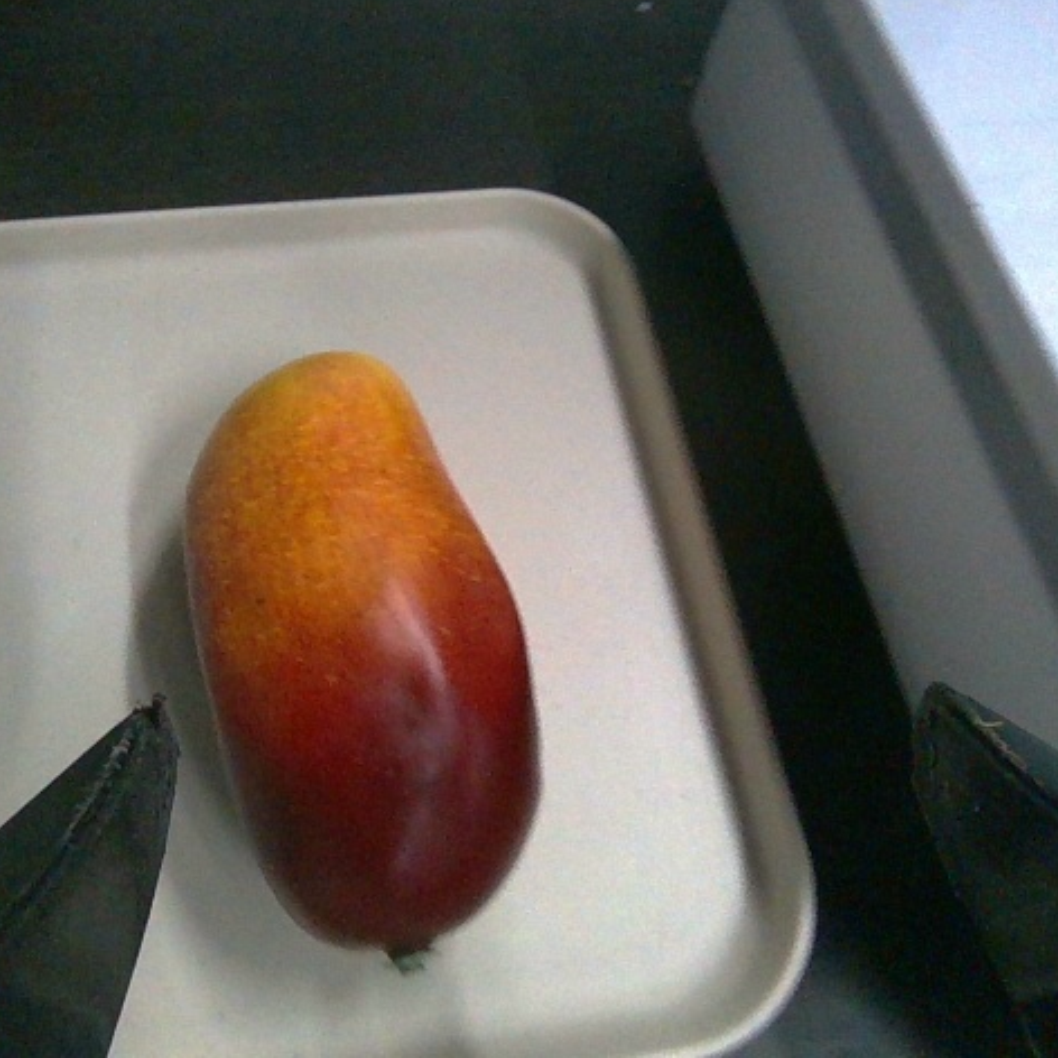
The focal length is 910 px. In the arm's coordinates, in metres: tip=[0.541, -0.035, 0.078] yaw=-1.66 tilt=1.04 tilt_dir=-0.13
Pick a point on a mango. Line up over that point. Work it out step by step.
Mango: at (357, 653)
Spot straight below the gripper: (495, 841)
Offset right in the image ≈ -0.024 m
Offset up in the image ≈ 0.029 m
Image right, in the arm's axes = (cos(yaw), sin(yaw)) = (cos(-1.66), sin(-1.66)) = (-0.089, -0.996)
Image up, in the arm's axes = (-sin(yaw), cos(yaw)) = (0.996, -0.089)
Move = offset right * image right + offset up * image up = -0.024 * (-0.089, -0.996) + 0.029 * (0.996, -0.089) = (0.031, 0.021) m
Goal = tip + move = (0.541, -0.035) + (0.031, 0.021) = (0.572, -0.014) m
Distance to move = sqrt(0.031^2 + 0.021^2) = 0.037 m
Lined up before the move (within 0.02 m)? 0.037 >= 0.02, so no
